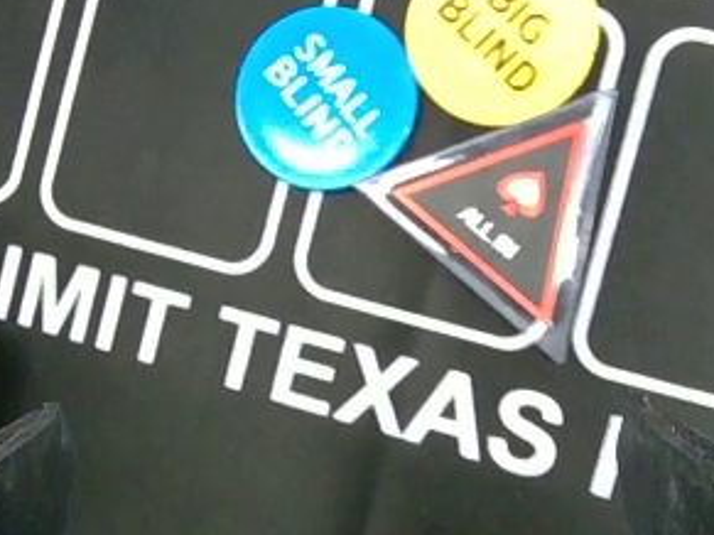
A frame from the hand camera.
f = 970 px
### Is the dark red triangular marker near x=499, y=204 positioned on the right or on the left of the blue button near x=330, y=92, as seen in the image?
right

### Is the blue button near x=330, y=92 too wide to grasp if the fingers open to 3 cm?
yes

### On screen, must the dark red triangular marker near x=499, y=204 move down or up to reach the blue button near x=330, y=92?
up

